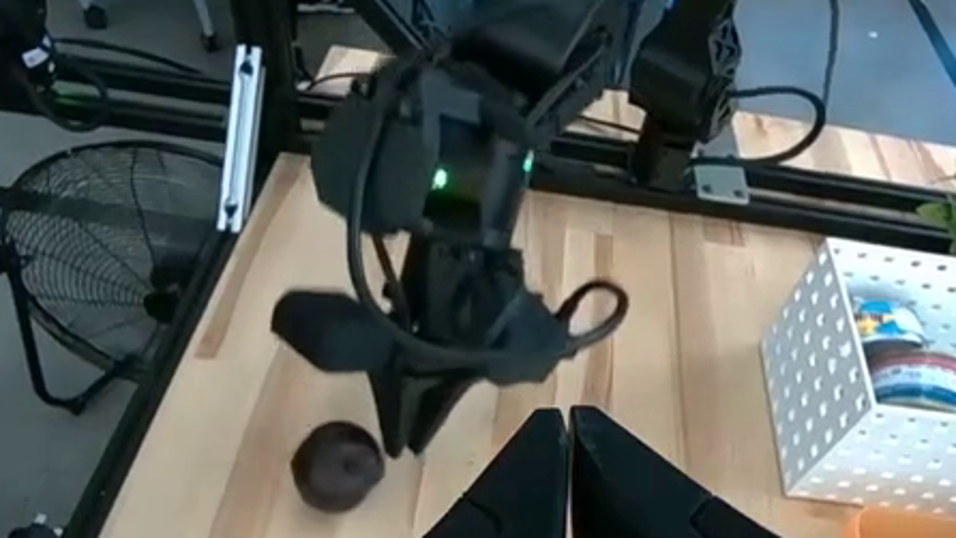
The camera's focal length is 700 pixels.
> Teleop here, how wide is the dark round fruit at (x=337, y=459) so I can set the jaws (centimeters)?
5.4 centimeters.
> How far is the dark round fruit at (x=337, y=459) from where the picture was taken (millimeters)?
425 millimeters.
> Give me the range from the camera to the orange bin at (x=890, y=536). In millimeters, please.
436 millimeters.
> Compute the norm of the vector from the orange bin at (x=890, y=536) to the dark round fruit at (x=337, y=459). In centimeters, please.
34.7 centimeters.
